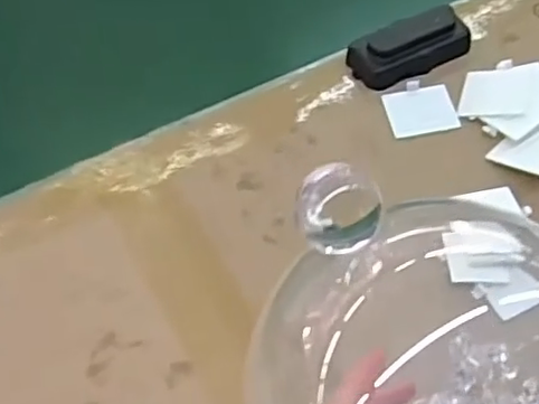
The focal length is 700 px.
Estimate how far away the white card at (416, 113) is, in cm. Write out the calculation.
Opposite edges: (385, 115), (451, 100)
Physical size ≈ 5.7 cm
Size in pixels = √((451 − 385)² + (115 − 100)²) = 68 px
Depth = focal length × physical size ÷ size in pixels = 700 × 5.7 ÷ 68 = 58.7 cm
